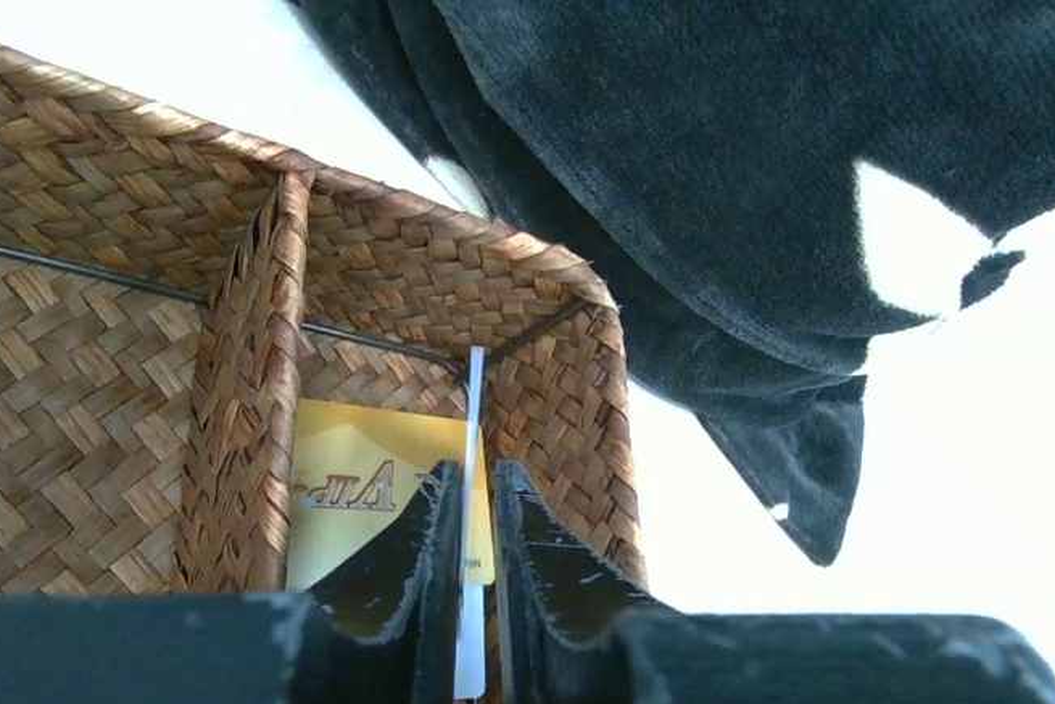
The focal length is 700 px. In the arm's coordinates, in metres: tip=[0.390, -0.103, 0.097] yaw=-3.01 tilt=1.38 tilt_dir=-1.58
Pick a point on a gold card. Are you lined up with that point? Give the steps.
Gold card: pixel (368, 450)
Spot straight below the gripper: (323, 545)
Error right in the image ≈ 0.005 m
Error up in the image ≈ 0.027 m
Image right, in the arm's axes = (cos(yaw), sin(yaw)) = (cos(-3.01), sin(-3.01)) = (-0.991, -0.131)
Image up, in the arm's axes = (-sin(yaw), cos(yaw)) = (0.131, -0.991)
Move = error right · image right + error up · image up = 0.005 · (-0.991, -0.131) + 0.027 · (0.131, -0.991) = (-0.001, -0.027) m
Target = tip + move = (0.390, -0.103) + (-0.001, -0.027) = (0.389, -0.130) m
Length of the move = √((-0.001)² + (-0.027)²) = 0.027 m
Lined up (within 0.02 m)? 0.027 ≥ 0.02, so no
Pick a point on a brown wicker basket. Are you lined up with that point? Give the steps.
Brown wicker basket: pixel (41, 411)
Spot straight below the gripper: (323, 545)
Error right in the image ≈ -0.079 m
Error up in the image ≈ 0.022 m
Image right, in the arm's axes = (cos(yaw), sin(yaw)) = (cos(-3.01), sin(-3.01)) = (-0.991, -0.131)
Image up, in the arm's axes = (-sin(yaw), cos(yaw)) = (0.131, -0.991)
Move = error right · image right + error up · image up = -0.079 · (-0.991, -0.131) + 0.022 · (0.131, -0.991) = (0.081, -0.011) m
Target = tip + move = (0.390, -0.103) + (0.081, -0.011) = (0.471, -0.114) m
Length of the move = √(0.081² + (-0.011)²) = 0.082 m
Lined up (within 0.02 m)? 0.082 ≥ 0.02, so no
